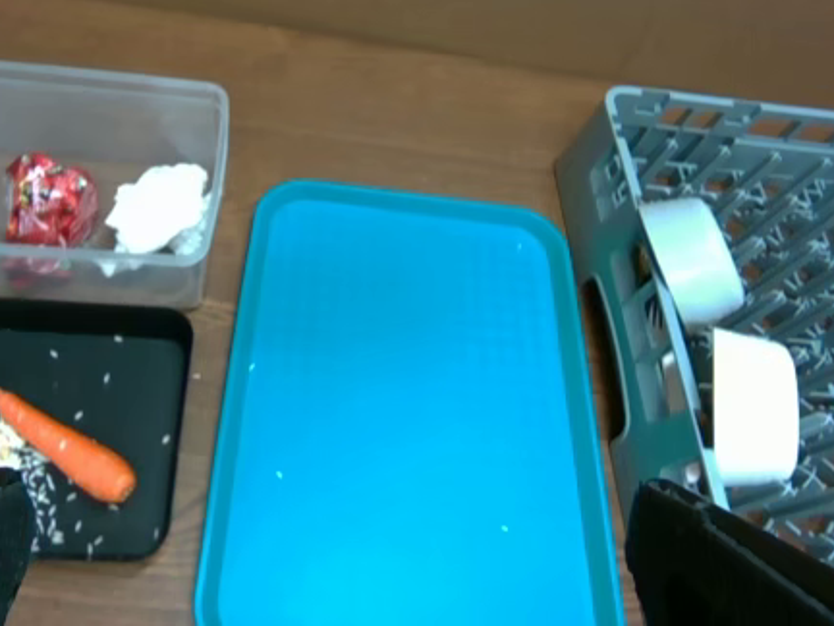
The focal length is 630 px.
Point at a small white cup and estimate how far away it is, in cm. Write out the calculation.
Pixel: (692, 256)
Edge pixels: (660, 271), (726, 245)
Size in pixels = √((726 - 660)² + (271 - 245)²) = 71 px
True size ≈ 5.1 cm
Depth = focal length × true size / size in pixels = 630 × 5.1 / 71 = 45.3 cm
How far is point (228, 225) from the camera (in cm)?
59.0
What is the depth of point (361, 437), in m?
0.50
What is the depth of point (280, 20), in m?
0.74
